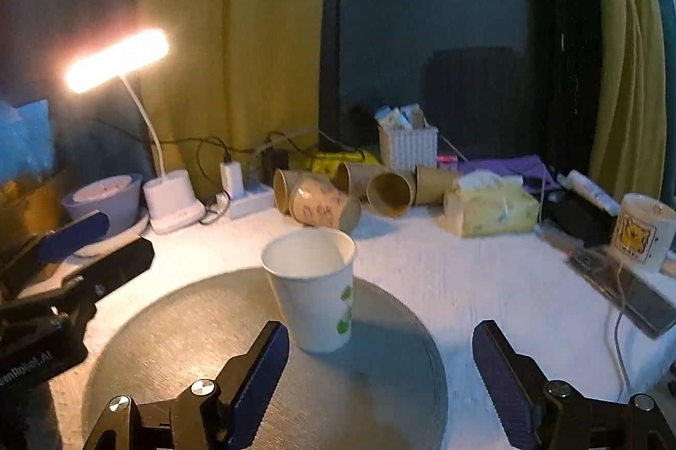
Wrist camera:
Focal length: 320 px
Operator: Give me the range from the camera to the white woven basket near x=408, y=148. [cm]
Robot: 56.7 centimetres
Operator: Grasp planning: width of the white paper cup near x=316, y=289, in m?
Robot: 0.059 metres
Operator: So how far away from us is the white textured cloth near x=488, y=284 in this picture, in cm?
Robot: 33.1 centimetres
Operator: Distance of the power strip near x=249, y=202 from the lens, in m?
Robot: 0.512 metres
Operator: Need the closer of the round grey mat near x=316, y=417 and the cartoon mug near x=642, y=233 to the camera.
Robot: The round grey mat
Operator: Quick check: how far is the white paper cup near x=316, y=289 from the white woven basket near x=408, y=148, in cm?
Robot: 42.4 centimetres
